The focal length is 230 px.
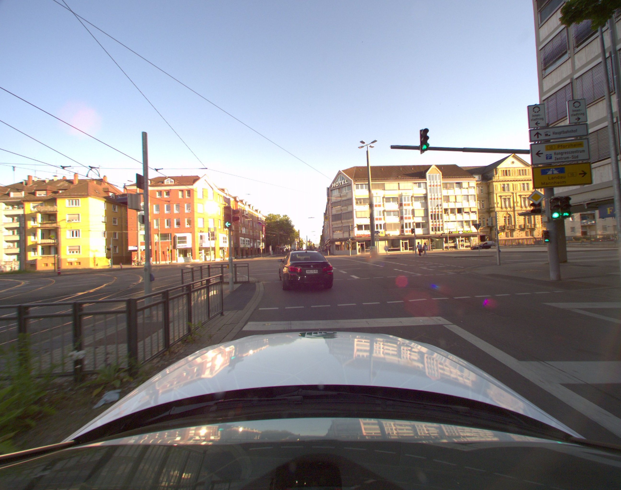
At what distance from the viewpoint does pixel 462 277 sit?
10651 millimetres

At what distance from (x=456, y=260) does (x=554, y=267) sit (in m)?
7.55

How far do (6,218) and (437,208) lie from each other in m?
95.5

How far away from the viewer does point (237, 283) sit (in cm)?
1045

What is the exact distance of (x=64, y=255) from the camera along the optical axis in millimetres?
48074

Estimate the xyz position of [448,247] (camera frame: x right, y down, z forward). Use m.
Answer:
(29.72, 0.73, 51.73)

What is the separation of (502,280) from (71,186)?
77805 mm

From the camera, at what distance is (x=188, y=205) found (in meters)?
54.4

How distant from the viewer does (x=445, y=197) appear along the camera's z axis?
2111 inches

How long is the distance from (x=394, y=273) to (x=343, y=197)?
42723 mm

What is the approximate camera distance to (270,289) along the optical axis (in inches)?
346

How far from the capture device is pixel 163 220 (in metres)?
50.9

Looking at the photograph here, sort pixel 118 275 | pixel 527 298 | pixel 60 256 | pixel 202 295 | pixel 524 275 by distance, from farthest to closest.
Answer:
pixel 60 256, pixel 118 275, pixel 524 275, pixel 527 298, pixel 202 295

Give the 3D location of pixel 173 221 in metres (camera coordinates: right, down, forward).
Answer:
(-31.11, -4.75, 51.07)

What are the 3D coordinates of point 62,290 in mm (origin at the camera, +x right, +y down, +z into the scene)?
(-12259, 2266, 11294)

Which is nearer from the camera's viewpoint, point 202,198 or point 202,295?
point 202,295

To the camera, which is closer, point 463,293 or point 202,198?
point 463,293

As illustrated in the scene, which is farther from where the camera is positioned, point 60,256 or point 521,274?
point 60,256

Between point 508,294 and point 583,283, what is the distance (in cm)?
374

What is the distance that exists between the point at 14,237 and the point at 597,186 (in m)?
87.7

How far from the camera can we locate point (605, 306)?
5426 millimetres

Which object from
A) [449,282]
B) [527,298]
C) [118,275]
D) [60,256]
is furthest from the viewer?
[60,256]

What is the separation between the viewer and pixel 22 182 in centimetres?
5697
